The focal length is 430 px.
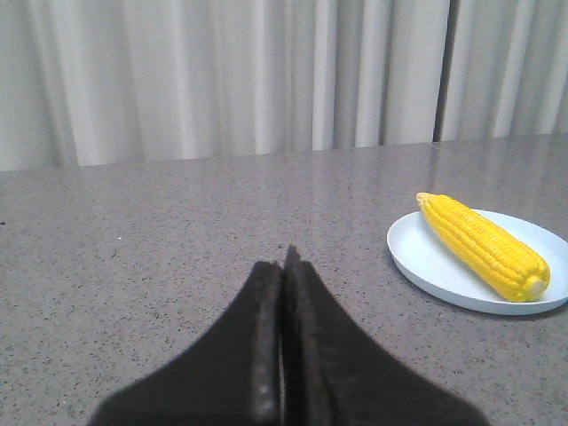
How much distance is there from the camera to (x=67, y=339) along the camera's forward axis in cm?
36.1

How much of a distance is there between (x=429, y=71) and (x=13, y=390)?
76.8 centimetres

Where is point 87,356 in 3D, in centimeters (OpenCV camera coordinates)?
(-15.4, 12.7, 34.3)

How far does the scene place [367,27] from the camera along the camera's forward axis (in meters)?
0.76

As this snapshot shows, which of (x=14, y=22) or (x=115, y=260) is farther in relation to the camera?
(x=14, y=22)

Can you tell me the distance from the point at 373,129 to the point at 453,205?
15.55 inches

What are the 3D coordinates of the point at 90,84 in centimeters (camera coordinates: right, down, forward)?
(-31.4, -17.6, 71.0)

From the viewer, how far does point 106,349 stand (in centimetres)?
35.0

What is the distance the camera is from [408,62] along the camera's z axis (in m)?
0.81

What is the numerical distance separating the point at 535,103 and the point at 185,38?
0.69 meters

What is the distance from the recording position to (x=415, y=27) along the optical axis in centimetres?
77.8

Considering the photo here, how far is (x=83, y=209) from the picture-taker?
59.3 centimetres

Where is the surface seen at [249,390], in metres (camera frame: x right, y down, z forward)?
(-0.005, 0.028, 0.062)

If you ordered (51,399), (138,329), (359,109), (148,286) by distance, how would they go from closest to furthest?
(51,399) < (138,329) < (148,286) < (359,109)

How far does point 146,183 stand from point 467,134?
630 mm

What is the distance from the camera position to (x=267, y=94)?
0.77 meters

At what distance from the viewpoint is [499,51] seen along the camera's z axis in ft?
2.71

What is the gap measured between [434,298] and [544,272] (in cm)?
9.3

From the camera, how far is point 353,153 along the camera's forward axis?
805mm

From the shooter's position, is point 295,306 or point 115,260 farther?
point 115,260

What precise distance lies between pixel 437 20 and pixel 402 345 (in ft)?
2.04

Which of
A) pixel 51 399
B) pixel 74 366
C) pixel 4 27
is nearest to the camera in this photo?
pixel 51 399

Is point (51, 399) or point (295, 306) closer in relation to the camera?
point (295, 306)
